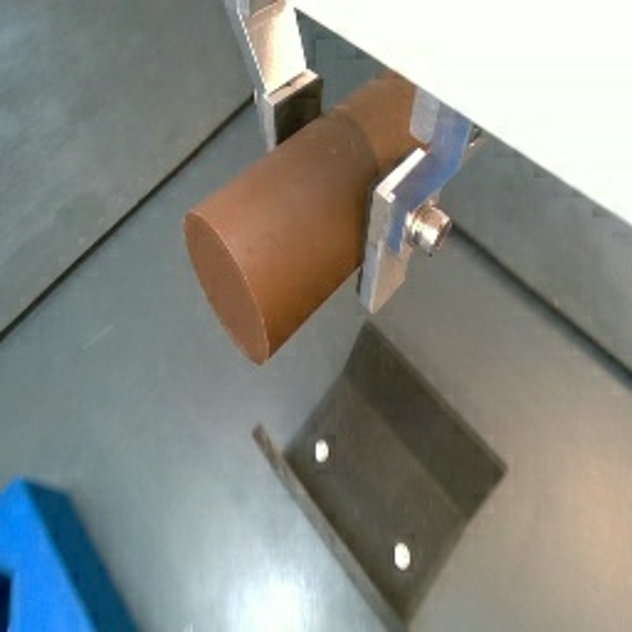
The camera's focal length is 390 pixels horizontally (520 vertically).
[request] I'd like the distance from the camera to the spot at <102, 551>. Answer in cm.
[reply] 28.5 centimeters
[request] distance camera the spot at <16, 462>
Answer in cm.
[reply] 31.6 centimeters
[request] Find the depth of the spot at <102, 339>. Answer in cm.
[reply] 35.0 centimeters
